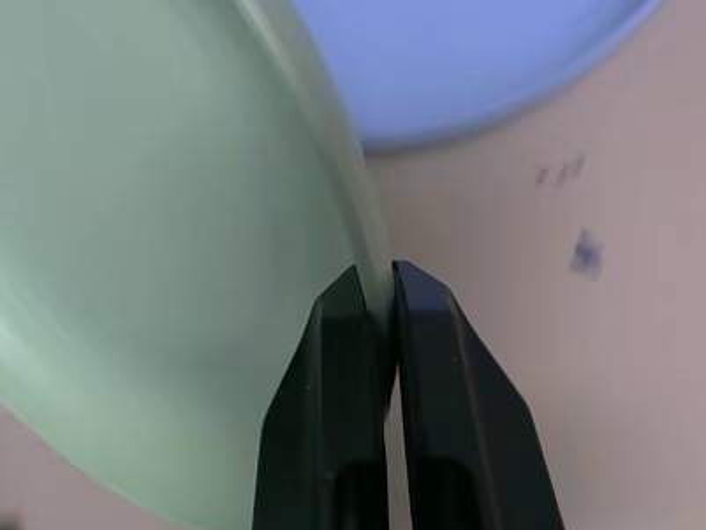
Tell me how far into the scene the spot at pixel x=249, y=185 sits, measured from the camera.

5.5 in

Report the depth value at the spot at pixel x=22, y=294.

7.7 in

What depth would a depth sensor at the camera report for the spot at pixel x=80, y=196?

6.6 in

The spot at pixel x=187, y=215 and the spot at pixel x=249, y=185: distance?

0.9 in

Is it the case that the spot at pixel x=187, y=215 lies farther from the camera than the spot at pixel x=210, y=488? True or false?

false

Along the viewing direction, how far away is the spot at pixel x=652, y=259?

7.3 in

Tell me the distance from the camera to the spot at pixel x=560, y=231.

7.8 in

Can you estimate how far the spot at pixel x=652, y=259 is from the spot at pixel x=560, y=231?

1.0 in

